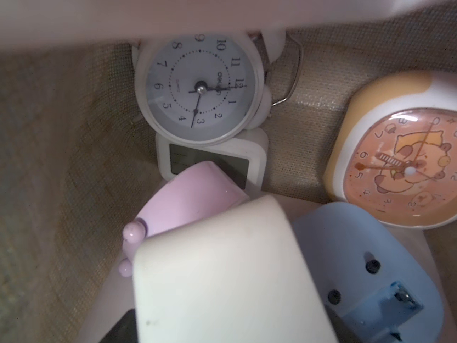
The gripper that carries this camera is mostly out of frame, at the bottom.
(1) Across and up/down, how far is the alarm clock at (430, 135) from where the TCP is pointing?
[1] 12.7 cm to the left, 5.3 cm down
[2] 12.7 cm to the right, 5.3 cm down
[3] 12.7 cm to the right, 5.3 cm up
[4] 12.7 cm to the left, 5.3 cm up
Solution: [3] 12.7 cm to the right, 5.3 cm up
(2) Does the TCP fall short of the alarm clock at (430, 135) after 7 cm along its heading?
[1] Yes
[2] No
Solution: [1] Yes
